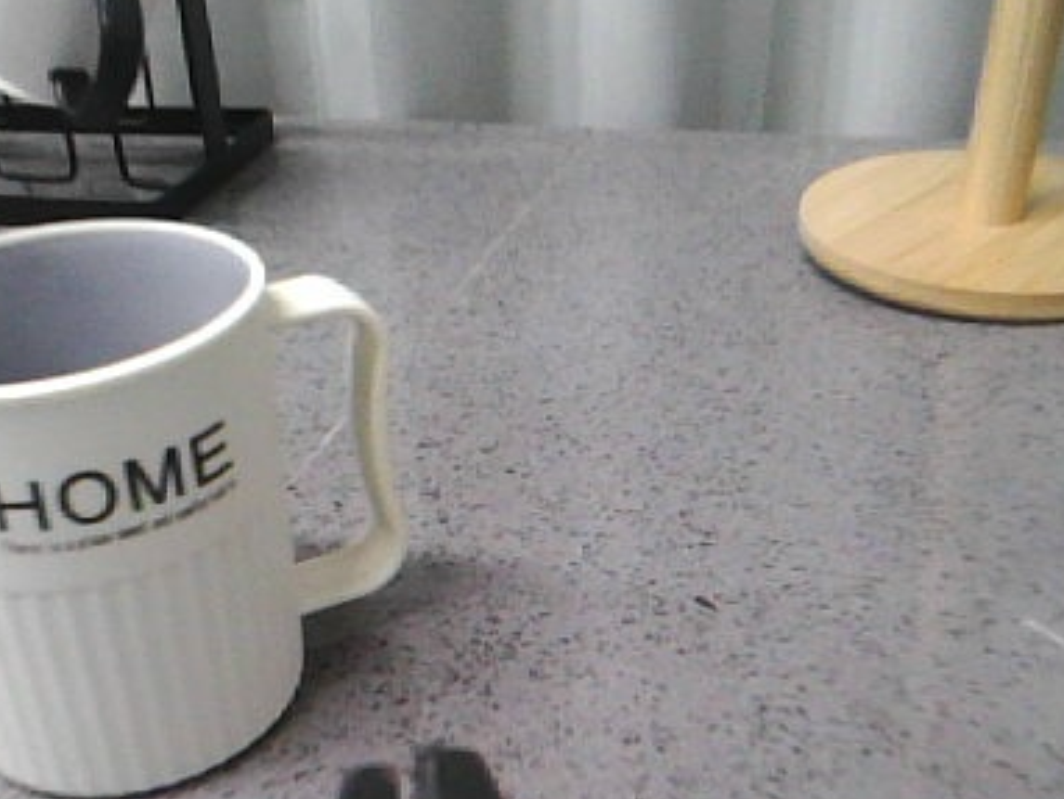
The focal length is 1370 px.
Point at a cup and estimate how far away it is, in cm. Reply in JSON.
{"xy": [54, 391], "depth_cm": 22.2}
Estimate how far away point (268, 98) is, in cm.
72.0
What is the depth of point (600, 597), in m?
0.328
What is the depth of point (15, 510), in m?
0.235
